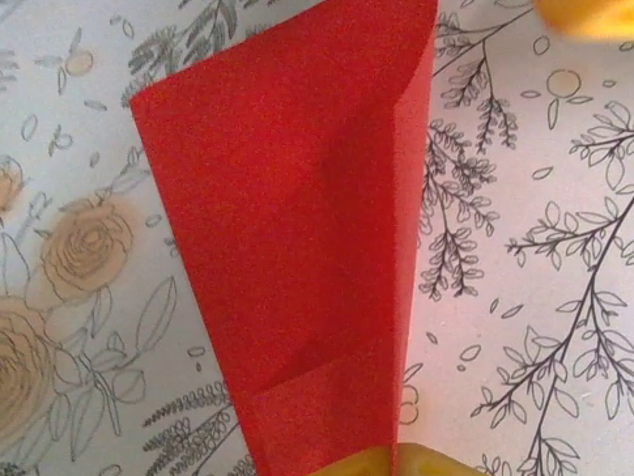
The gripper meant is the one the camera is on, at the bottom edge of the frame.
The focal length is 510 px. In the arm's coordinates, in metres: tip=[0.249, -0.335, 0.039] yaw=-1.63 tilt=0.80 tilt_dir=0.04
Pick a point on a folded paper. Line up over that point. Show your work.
Folded paper: pixel (303, 233)
Where the gripper would land: (406, 471)
Gap right in the image ≈ -0.023 m
Gap up in the image ≈ 0.058 m
Image right, in the arm's axes = (cos(yaw), sin(yaw)) = (cos(-1.63), sin(-1.63)) = (-0.059, -0.998)
Image up, in the arm's axes = (-sin(yaw), cos(yaw)) = (0.998, -0.059)
Move = gap right · image right + gap up · image up = -0.023 · (-0.059, -0.998) + 0.058 · (0.998, -0.059) = (0.059, 0.020) m
Goal = tip + move = (0.249, -0.335) + (0.059, 0.020) = (0.308, -0.315) m
Length of the move = √(0.059² + 0.020²) = 0.062 m
Already lined up (within 0.02 m)? 0.062 ≥ 0.02, so no
